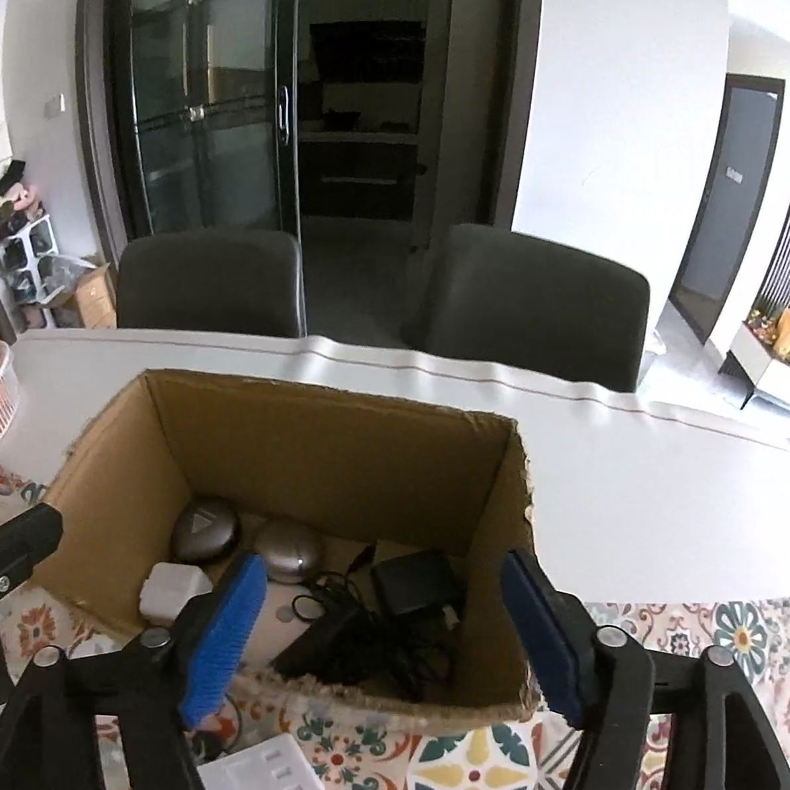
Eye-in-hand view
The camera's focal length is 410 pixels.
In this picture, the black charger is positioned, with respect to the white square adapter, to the right.
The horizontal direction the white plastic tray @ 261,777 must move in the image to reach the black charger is right.
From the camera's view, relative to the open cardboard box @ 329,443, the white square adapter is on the left.
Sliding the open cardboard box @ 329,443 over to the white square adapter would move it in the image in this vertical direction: down.
